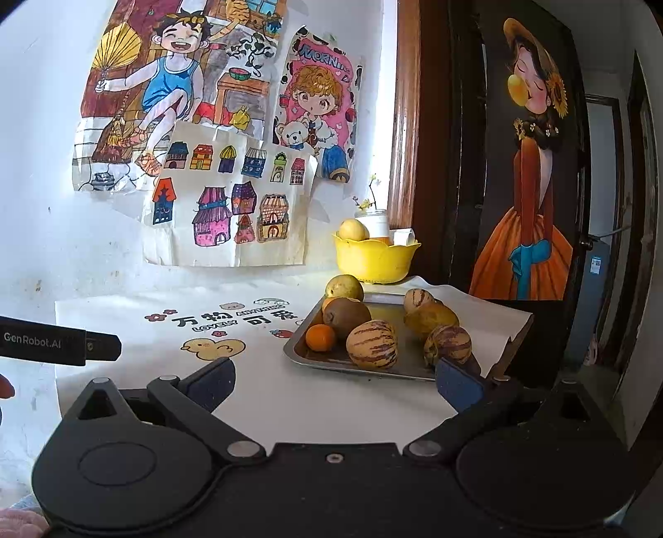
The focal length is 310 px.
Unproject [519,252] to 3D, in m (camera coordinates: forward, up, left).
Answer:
(1.010, 0.126, -0.686)

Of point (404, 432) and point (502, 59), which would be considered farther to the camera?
point (502, 59)

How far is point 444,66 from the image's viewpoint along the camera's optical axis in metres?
0.77

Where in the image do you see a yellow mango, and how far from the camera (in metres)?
(430, 318), 0.361 metres

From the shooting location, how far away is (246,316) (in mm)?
431

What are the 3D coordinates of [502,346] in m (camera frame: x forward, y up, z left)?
(0.369, -0.081, -0.224)

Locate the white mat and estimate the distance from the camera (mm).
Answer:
(257,388), 255 mm

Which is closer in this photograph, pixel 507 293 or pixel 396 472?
pixel 396 472

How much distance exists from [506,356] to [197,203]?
0.56 metres

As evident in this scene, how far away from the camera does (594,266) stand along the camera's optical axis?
1.34 meters

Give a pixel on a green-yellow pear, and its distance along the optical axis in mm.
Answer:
(343, 288), 490 mm

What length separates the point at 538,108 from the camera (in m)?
0.90

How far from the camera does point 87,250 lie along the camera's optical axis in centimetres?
38.5

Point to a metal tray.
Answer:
[302, 355]

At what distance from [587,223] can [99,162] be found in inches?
67.58

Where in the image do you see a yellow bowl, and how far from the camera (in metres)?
(375,259), 0.655 metres

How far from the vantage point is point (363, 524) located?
0.122 feet

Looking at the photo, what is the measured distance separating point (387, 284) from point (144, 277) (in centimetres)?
51.2

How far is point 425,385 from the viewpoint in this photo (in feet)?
0.91

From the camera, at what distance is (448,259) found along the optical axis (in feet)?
3.13

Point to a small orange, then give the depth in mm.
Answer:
[320,337], 337 mm

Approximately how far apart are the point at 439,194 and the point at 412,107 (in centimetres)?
27.7

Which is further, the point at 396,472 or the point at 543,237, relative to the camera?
the point at 543,237
